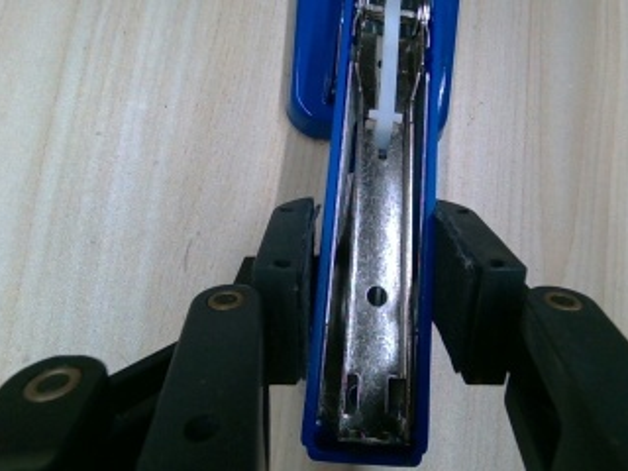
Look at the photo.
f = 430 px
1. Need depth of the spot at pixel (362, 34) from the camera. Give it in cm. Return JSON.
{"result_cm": 9.8}
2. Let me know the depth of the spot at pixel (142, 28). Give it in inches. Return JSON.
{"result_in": 5.4}
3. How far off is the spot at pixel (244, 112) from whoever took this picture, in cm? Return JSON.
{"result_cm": 13.4}
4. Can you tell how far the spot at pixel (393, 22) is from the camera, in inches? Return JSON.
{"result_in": 3.7}
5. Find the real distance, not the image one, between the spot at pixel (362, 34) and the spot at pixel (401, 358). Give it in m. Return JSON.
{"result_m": 0.073}
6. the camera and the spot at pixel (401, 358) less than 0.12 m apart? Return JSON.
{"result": true}
